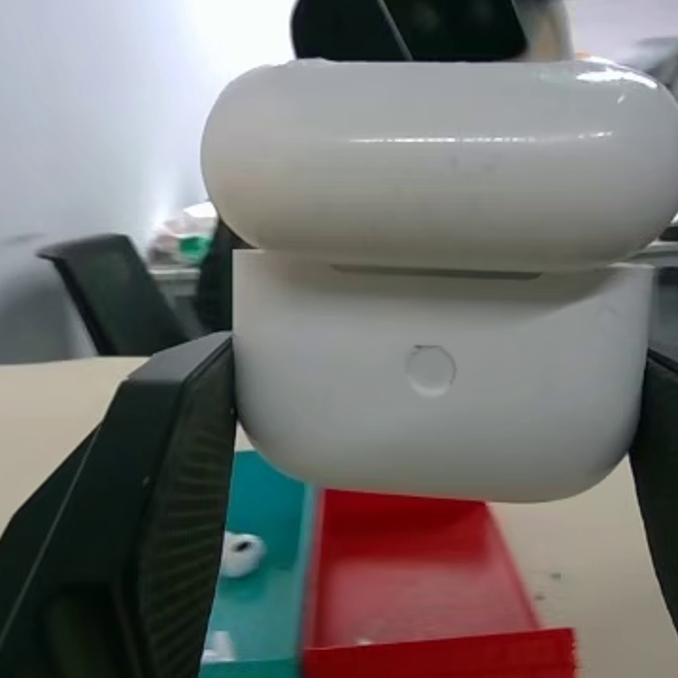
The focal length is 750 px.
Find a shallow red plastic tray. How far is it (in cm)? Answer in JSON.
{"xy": [431, 660], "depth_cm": 20.4}
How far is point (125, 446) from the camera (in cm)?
6.9
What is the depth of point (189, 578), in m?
0.074
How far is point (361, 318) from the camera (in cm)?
8.9
